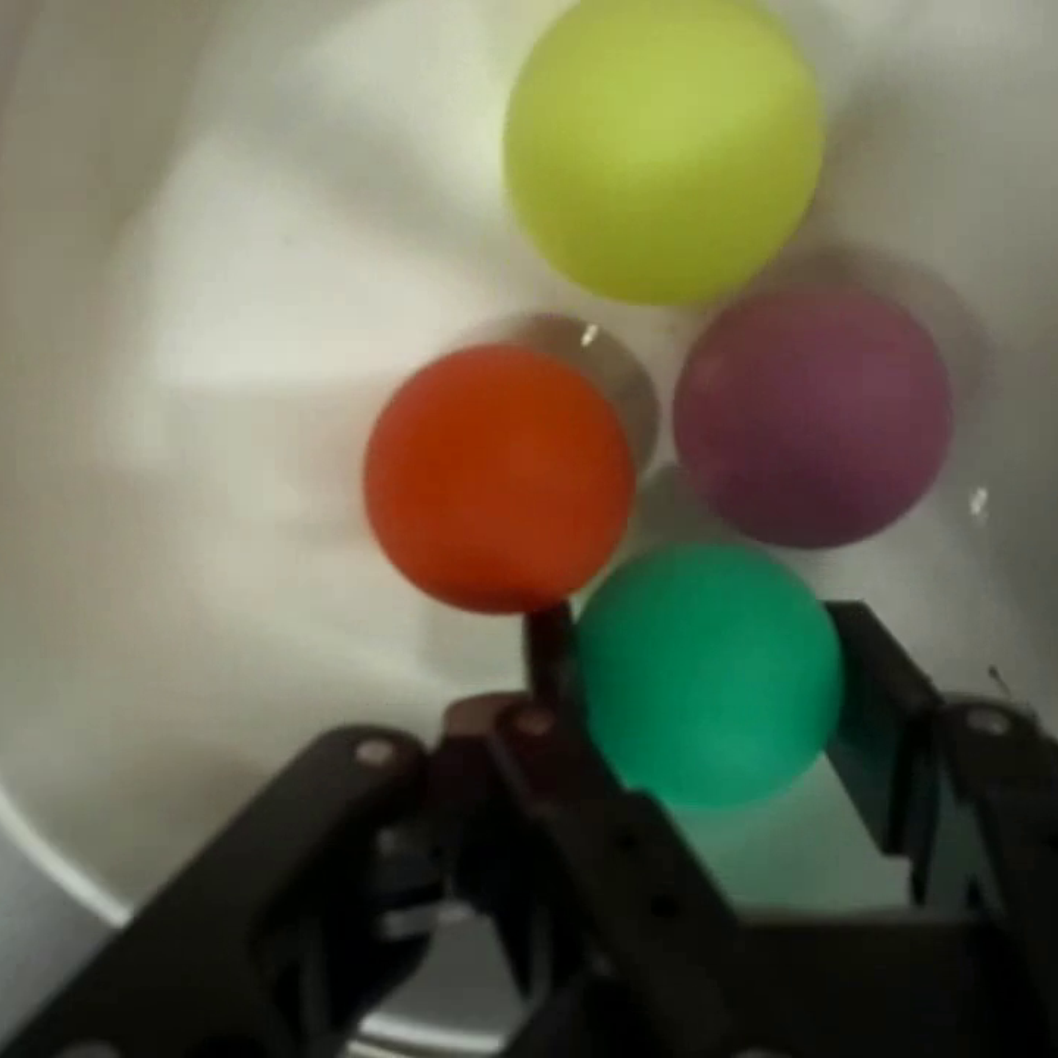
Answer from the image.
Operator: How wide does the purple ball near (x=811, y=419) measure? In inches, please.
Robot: 1.5 inches.
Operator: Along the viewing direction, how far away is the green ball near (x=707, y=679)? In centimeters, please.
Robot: 13.8 centimeters.
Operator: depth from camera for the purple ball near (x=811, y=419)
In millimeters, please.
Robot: 142 millimeters.
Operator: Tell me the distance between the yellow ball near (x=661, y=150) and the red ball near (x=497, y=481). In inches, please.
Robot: 1.7 inches.
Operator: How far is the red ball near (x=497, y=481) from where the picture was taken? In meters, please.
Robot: 0.137 meters.
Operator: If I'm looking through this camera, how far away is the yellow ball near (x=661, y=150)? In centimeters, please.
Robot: 12.1 centimeters.
